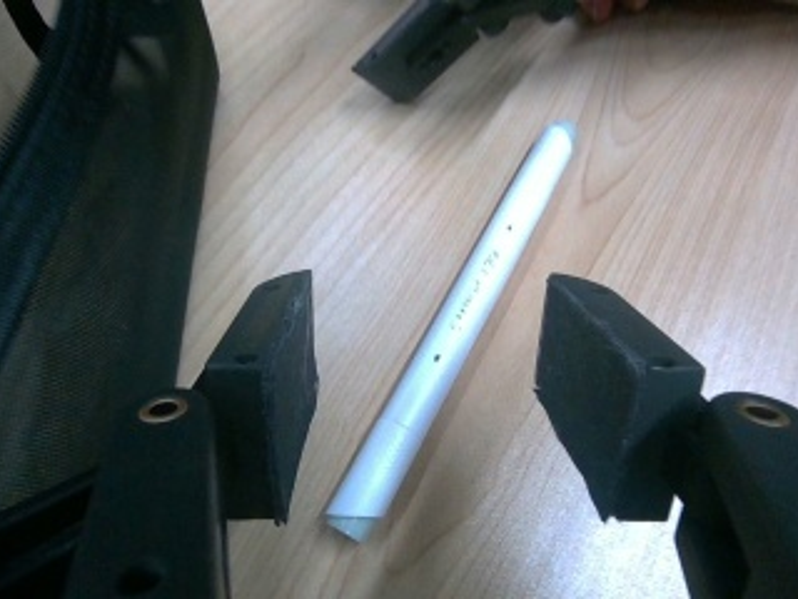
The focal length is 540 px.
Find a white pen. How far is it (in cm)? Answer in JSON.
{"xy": [475, 298], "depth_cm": 15.2}
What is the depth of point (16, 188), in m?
0.089
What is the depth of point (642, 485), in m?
0.077
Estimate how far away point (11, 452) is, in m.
0.081
